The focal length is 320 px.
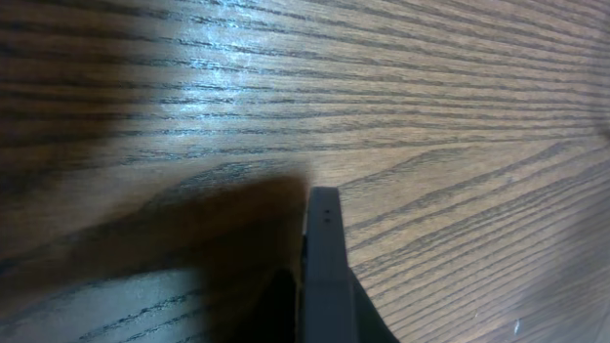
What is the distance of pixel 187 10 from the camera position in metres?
0.072

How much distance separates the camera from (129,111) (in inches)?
2.87

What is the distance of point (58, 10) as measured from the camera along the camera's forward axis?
0.203 ft

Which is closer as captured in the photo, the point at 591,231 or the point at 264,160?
the point at 264,160

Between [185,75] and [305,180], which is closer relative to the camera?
[185,75]

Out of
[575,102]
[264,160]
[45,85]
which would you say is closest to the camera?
[45,85]

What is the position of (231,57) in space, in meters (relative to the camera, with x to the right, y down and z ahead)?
(-0.018, -0.029, 0.079)

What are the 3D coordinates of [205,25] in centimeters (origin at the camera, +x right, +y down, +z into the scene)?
(-2.3, -3.4, 7.4)

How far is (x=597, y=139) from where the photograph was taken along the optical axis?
19.0cm

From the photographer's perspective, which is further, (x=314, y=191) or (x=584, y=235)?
(x=584, y=235)

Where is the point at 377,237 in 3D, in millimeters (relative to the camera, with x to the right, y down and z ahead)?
(29, 26, 125)

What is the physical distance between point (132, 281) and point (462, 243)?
0.144 meters

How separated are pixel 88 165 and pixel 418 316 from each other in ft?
0.511

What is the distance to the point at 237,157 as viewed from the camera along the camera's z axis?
88mm

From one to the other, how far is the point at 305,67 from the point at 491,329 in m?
0.215

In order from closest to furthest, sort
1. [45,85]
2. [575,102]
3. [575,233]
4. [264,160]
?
[45,85], [264,160], [575,102], [575,233]

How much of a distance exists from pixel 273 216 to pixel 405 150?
5.5 centimetres

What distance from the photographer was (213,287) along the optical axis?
0.098 m

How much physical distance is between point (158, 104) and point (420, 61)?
0.274 ft

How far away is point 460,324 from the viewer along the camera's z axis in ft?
0.599

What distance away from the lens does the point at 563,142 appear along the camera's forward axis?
0.563 ft

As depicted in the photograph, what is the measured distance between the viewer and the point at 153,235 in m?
0.084

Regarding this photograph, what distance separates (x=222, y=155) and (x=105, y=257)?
39 millimetres
